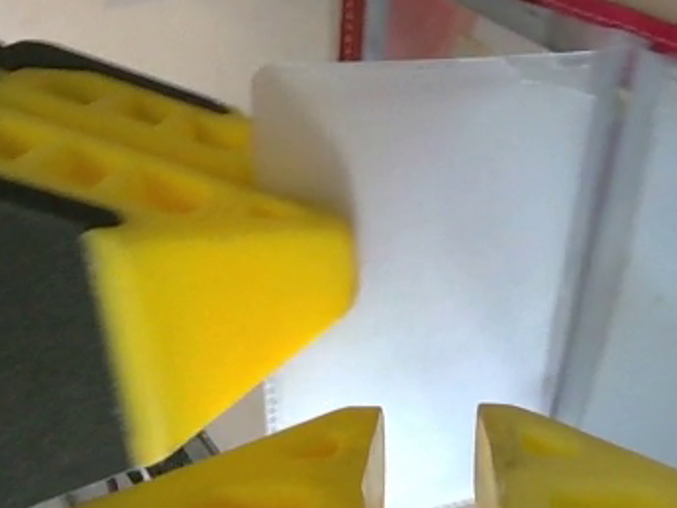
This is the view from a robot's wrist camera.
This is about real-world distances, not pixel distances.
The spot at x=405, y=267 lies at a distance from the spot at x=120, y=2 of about 24.8 centimetres.
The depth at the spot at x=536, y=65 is 11.9 centimetres.
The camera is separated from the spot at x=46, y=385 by 10.4 centimetres.
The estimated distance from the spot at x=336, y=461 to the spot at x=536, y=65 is 7.2 centimetres.
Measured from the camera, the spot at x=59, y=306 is 9.8 centimetres away.
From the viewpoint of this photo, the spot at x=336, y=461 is 7.8 centimetres away.
